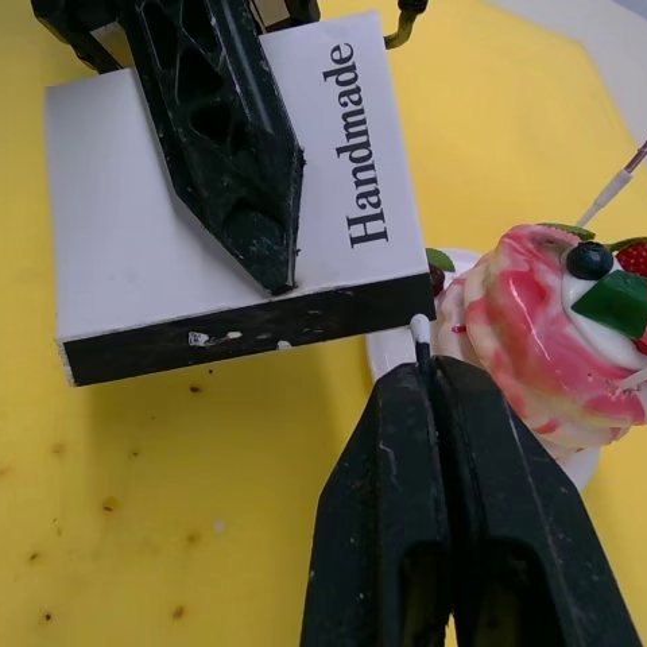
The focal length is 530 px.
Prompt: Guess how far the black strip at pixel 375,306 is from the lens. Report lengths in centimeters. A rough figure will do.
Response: Approximately 11 centimeters.

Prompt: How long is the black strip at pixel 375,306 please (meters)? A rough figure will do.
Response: Looks like 0.08 meters.

